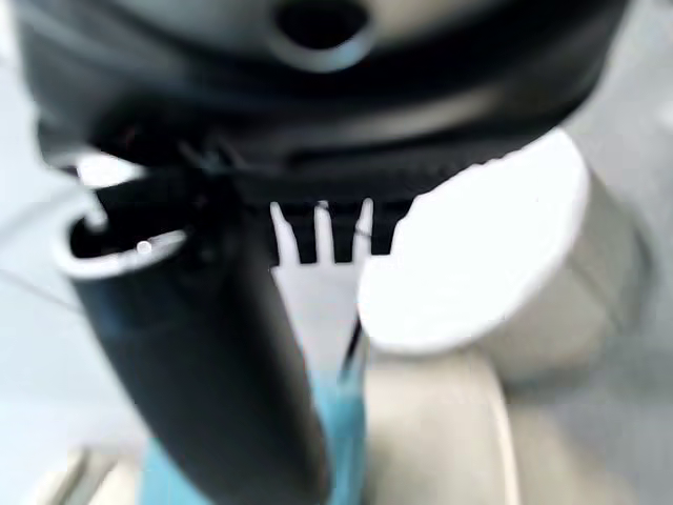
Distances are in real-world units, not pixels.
**From point (266, 404), how far is point (180, 275)? A rough figure will do.**
~36 millimetres

**Please estimate how far point (271, 196) lies from point (343, 245). A rough figure will do.**
~69 millimetres

**how far away is point (271, 196) from the camera in this shot
A rough figure will do.**
~69 millimetres

**Tell me how far it is between point (301, 435) and point (325, 192). A rough figure will do.**
~61 millimetres

**What's nearer the camera in this picture, point (115, 374) or point (343, 245)?**
Point (115, 374)

**Is distance camera to point (301, 435) smaller than 40 millimetres?**
No

